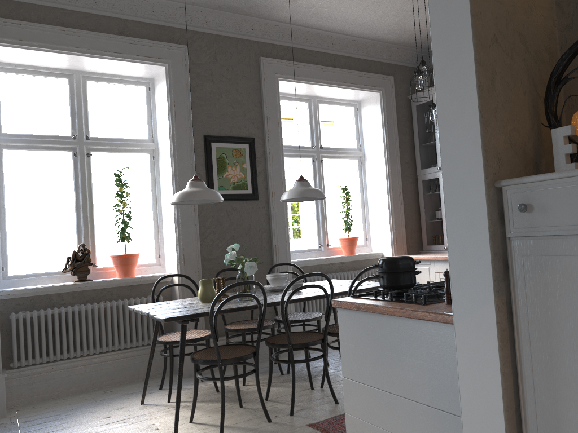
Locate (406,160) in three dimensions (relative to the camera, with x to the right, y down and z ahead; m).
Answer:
(1.15, -0.67, 6.00)

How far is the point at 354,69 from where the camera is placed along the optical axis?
566cm

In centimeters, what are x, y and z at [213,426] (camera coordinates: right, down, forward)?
(-61, 133, 316)

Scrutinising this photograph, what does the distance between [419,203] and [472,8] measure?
177 inches

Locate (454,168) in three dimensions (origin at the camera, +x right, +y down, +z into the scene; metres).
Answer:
(0.47, -0.16, 1.65)

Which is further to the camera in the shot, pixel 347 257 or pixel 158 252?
pixel 347 257

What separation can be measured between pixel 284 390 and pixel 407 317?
2.15 meters

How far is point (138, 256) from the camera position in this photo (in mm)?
4421

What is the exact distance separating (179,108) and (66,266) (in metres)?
1.67

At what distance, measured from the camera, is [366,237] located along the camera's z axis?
609 centimetres

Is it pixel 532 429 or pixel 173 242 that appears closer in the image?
pixel 532 429

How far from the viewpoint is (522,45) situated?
170cm

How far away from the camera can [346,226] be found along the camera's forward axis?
5.81 m

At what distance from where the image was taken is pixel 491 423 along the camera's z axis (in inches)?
61.6

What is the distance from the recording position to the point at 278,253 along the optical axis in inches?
194

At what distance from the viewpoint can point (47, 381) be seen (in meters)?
4.00

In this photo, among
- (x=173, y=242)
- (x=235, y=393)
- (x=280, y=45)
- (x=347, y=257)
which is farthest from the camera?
(x=347, y=257)

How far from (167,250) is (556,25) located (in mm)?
3738

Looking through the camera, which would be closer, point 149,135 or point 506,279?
point 506,279

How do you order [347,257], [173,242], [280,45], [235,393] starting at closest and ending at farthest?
[235,393], [173,242], [280,45], [347,257]

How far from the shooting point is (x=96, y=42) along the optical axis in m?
4.16

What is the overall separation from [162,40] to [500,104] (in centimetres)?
368

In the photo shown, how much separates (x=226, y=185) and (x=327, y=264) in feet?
5.01
